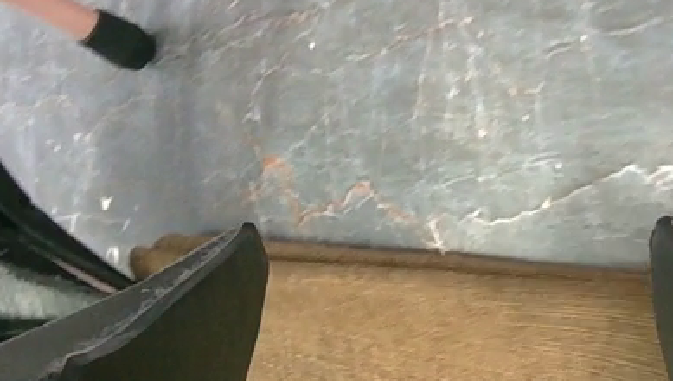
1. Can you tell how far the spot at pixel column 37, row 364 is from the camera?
3.5in
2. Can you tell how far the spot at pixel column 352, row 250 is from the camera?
9.2in
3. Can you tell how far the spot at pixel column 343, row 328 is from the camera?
9.4in
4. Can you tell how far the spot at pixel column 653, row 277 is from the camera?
5.6in
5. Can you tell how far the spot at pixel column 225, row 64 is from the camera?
11.3in
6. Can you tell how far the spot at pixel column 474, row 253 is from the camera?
7.7in
